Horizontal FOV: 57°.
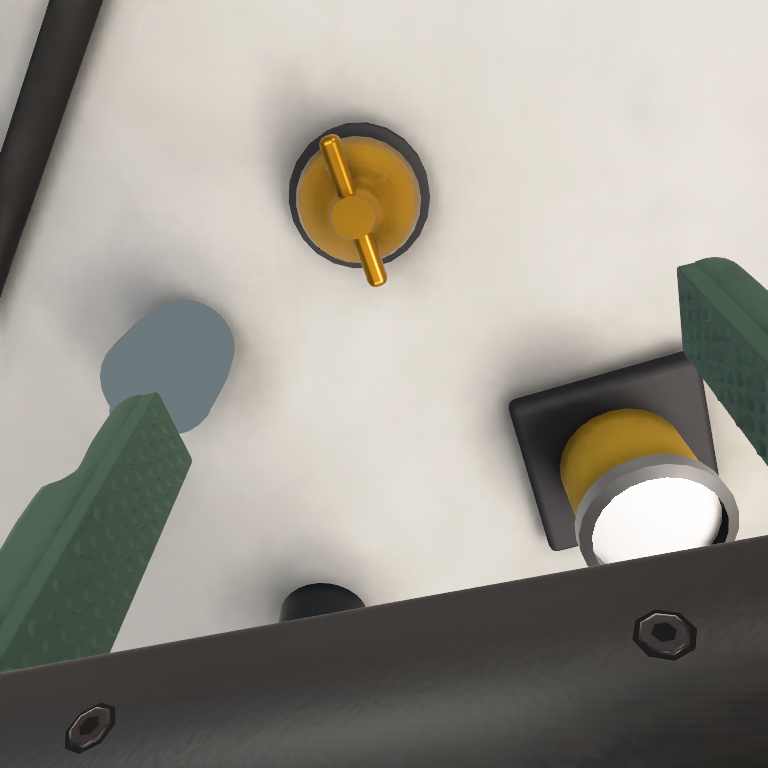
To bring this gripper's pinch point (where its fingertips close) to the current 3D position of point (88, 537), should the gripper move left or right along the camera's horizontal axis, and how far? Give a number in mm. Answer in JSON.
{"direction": "left", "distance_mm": 56}

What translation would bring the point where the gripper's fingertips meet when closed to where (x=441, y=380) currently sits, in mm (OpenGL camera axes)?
(22, -1, -192)

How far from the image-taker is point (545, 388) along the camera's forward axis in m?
0.345

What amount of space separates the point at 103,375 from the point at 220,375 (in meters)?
0.047

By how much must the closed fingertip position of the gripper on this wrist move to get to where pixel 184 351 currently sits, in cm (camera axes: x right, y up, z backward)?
(-8.7, 1.0, -13.4)

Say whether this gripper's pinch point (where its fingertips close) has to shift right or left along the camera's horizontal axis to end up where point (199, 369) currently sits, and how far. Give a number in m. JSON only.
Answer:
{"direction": "left", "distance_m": 0.082}

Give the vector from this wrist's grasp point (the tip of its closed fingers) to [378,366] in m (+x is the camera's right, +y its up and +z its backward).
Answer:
(-0.009, 0.006, -0.190)

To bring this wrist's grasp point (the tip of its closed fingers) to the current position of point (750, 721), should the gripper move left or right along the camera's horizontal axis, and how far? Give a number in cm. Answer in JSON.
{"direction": "right", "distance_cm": 1.9}

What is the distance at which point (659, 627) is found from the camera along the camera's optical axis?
0.056 metres

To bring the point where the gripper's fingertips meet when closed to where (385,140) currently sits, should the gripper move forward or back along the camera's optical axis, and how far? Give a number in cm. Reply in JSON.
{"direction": "forward", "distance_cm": 13.7}

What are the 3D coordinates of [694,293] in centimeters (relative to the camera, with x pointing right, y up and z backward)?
(5.8, 1.7, -13.1)

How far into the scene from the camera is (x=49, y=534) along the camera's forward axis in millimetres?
117

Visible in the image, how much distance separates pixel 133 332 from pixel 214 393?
0.041 metres

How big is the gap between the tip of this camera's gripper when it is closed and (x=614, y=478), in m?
0.167

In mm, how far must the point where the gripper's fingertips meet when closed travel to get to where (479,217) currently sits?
177

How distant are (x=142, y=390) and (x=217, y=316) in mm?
70

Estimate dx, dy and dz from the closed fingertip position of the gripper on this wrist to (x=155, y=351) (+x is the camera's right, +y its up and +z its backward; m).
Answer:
(-0.097, 0.010, -0.129)

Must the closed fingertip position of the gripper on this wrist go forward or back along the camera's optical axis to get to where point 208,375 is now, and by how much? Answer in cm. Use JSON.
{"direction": "forward", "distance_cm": 14.0}

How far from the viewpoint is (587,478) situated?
1.030 ft

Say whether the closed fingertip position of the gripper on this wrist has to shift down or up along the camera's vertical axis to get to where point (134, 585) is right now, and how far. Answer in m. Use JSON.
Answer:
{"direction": "down", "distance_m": 0.039}
